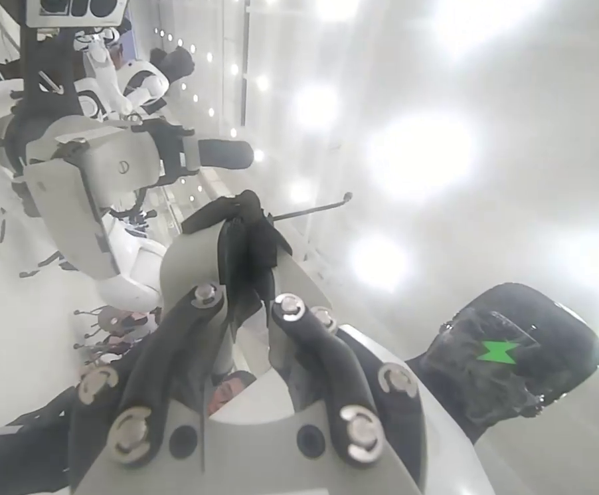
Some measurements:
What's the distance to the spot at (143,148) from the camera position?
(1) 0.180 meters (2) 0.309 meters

1

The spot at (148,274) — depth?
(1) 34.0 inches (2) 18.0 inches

2

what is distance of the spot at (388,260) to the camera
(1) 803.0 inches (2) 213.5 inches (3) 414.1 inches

2

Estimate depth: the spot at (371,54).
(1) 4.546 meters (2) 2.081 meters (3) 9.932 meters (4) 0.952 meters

1

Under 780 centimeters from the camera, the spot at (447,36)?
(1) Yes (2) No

1

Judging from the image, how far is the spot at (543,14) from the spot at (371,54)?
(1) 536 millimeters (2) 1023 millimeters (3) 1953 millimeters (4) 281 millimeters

3

